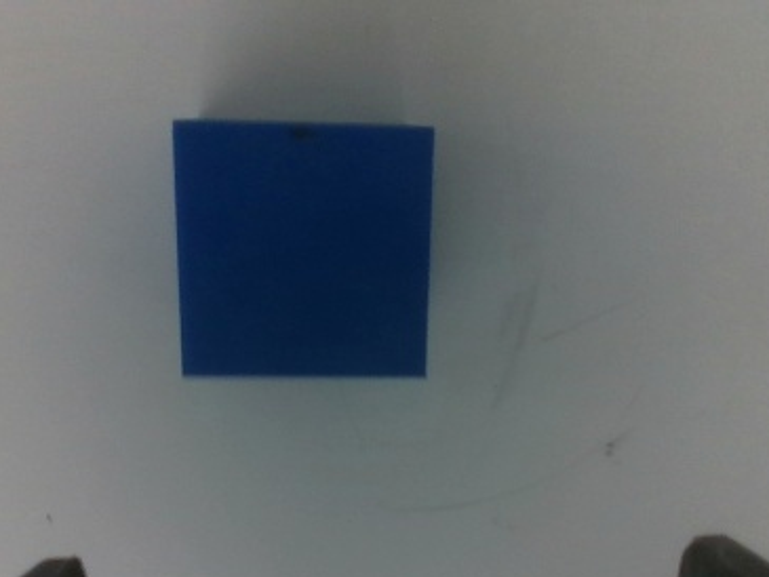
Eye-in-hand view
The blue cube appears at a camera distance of 20 cm.
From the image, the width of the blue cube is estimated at 5 cm.
